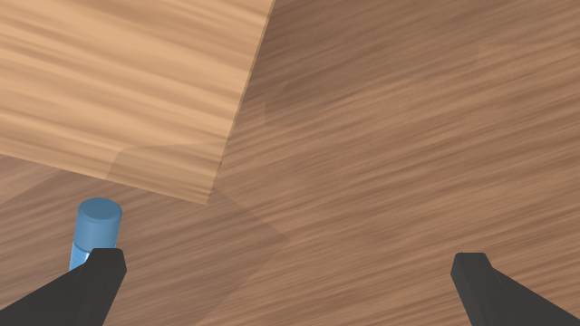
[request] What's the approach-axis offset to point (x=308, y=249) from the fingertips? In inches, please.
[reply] 1.6 inches
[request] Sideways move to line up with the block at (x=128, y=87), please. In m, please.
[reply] 0.028 meters to the left
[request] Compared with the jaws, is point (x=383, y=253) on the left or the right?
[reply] right
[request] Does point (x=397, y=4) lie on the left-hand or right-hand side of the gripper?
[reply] right
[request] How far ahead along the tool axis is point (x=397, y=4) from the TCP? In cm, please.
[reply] 4.2 centimeters
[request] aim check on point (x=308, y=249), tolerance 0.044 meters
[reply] yes
